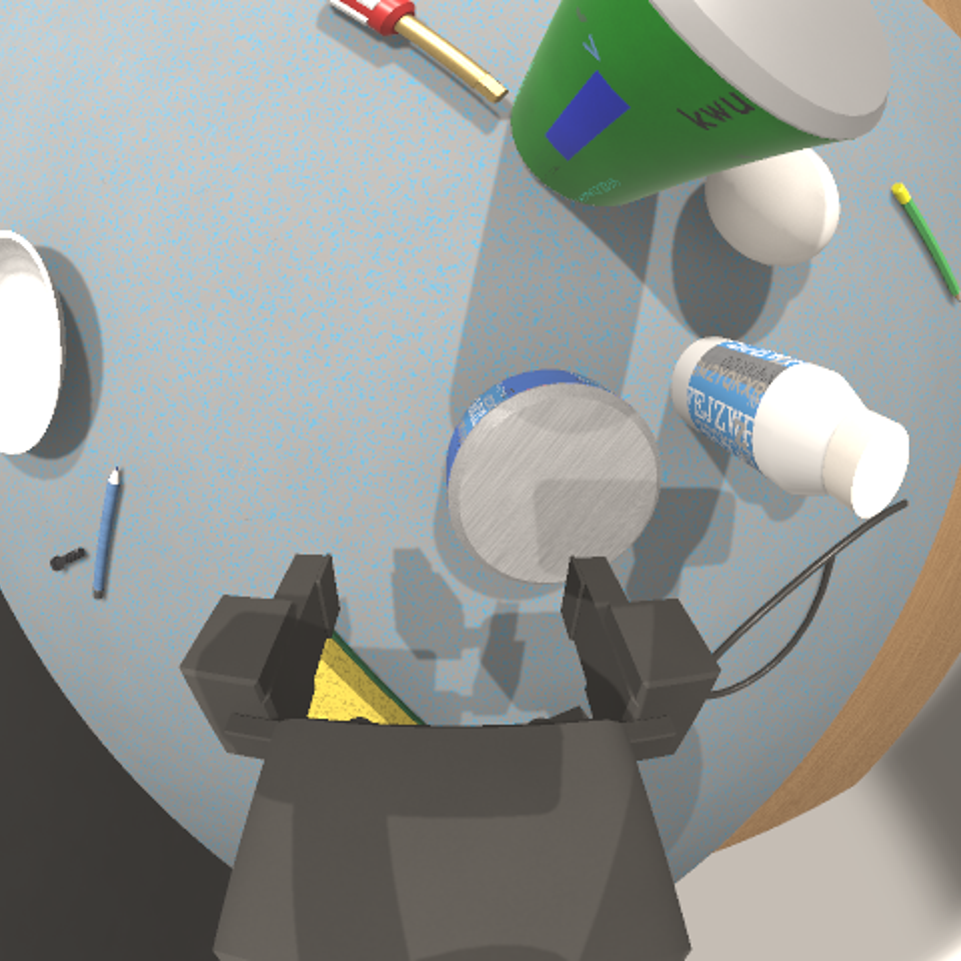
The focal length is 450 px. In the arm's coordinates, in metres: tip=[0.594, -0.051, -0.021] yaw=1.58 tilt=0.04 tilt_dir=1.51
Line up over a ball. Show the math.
Ball: pixel (775, 207)
Going straight down, the gripper lands at: (445, 494)
Offset right in the picture ≈ 0.108 m
Offset up in the picture ≈ 0.131 m
Picture right, in the arm's axes = (cos(yaw), sin(yaw)) = (cos(1.58), sin(1.58)) = (-0.009, 1.000)
Picture up, in the arm's axes = (-sin(yaw), cos(yaw)) = (-1.000, -0.009)
Move = offset right × picture right + offset up × picture up = 0.108 × (-0.009, 1.000) + 0.131 × (-1.000, -0.009) = (-0.132, 0.107) m
Goal = tip + move = (0.594, -0.051) + (-0.132, 0.107) = (0.462, 0.056) m
Length of the move = √((-0.132)² + 0.107²) = 0.170 m
Lined up already (within 0.02 m)? 0.170 ≥ 0.02, so no
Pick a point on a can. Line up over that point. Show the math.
Can: pixel (549, 475)
Going straight down, the gripper lands at: (445, 494)
Offset right in the picture ≈ 0.036 m
Offset up in the picture ≈ 0.025 m
Picture right, in the arm's axes = (cos(yaw), sin(yaw)) = (cos(1.58), sin(1.58)) = (-0.009, 1.000)
Picture up, in the arm's axes = (-sin(yaw), cos(yaw)) = (-1.000, -0.009)
Move = offset right × picture right + offset up × picture up = 0.036 × (-0.009, 1.000) + 0.025 × (-1.000, -0.009) = (-0.025, 0.036) m
Goal = tip + move = (0.594, -0.051) + (-0.025, 0.036) = (0.569, -0.015) m
Length of the move = √((-0.025)² + 0.036²) = 0.044 m
Lined up already (within 0.02 m)? 0.044 ≥ 0.02, so no
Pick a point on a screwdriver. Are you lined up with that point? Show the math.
Screwdriver: pixel (403, 21)
Going straight down, the gripper lands at: (445, 494)
Offset right in the picture ≈ -0.021 m
Offset up in the picture ≈ 0.199 m
Picture right, in the arm's axes = (cos(yaw), sin(yaw)) = (cos(1.58), sin(1.58)) = (-0.009, 1.000)
Picture up, in the arm's axes = (-sin(yaw), cos(yaw)) = (-1.000, -0.009)
Move = offset right × picture right + offset up × picture up = -0.021 × (-0.009, 1.000) + 0.199 × (-1.000, -0.009) = (-0.199, -0.023) m
Goal = tip + move = (0.594, -0.051) + (-0.199, -0.023) = (0.395, -0.074) m
Length of the move = √((-0.199)² + (-0.023)²) = 0.200 m
Lined up (within 0.02 m)? 0.200 ≥ 0.02, so no
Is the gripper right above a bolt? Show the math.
Bolt: pixel (65, 559)
Going straight down, the gripper lands at: (445, 494)
Offset right in the picture ≈ -0.233 m
Offset up in the picture ≈ -0.042 m
Picture right, in the arm's axes = (cos(yaw), sin(yaw)) = (cos(1.58), sin(1.58)) = (-0.009, 1.000)
Picture up, in the arm's axes = (-sin(yaw), cos(yaw)) = (-1.000, -0.009)
Move = offset right × picture right + offset up × picture up = -0.233 × (-0.009, 1.000) + (-0.042) × (-1.000, -0.009) = (0.044, -0.233) m
Goal = tip + move = (0.594, -0.051) + (0.044, -0.233) = (0.638, -0.284) m
Length of the move = √(0.044² + (-0.233)²) = 0.237 m
Lined up (within 0.02 m)? 0.237 ≥ 0.02, so no
